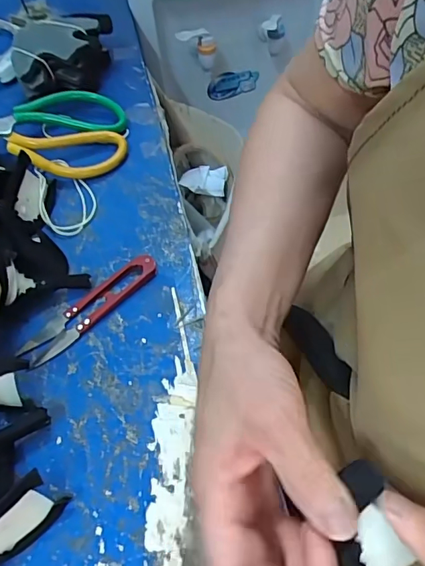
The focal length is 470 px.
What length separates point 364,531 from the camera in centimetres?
20.0

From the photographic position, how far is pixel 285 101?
0.341m

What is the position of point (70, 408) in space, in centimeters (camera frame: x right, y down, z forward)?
(-9.4, 8.4, 31.8)

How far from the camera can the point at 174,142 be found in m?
0.591

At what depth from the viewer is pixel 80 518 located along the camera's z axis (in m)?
0.281

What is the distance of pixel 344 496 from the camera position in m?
0.201

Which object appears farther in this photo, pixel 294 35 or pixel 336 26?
pixel 294 35

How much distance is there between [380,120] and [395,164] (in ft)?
0.095

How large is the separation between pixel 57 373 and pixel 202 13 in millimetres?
509

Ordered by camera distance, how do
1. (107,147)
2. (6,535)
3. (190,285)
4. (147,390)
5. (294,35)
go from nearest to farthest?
(6,535) → (147,390) → (190,285) → (107,147) → (294,35)

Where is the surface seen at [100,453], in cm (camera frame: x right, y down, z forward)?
(-7.1, 10.9, 30.2)

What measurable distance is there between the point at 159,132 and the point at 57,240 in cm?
15.0

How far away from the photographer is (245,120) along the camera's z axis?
2.643 feet

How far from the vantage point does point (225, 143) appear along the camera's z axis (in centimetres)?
55.9

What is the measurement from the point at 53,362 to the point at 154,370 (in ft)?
0.238

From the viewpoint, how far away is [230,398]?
8.63 inches

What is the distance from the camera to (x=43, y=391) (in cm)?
32.5

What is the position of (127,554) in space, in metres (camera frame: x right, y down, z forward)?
(-0.049, 0.155, 0.270)

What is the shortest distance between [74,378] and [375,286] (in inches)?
8.39

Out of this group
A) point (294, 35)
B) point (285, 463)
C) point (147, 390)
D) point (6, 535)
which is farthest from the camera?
point (294, 35)

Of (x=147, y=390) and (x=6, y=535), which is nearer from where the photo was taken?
(x=6, y=535)

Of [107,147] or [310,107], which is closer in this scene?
[310,107]

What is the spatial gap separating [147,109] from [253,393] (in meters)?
0.361
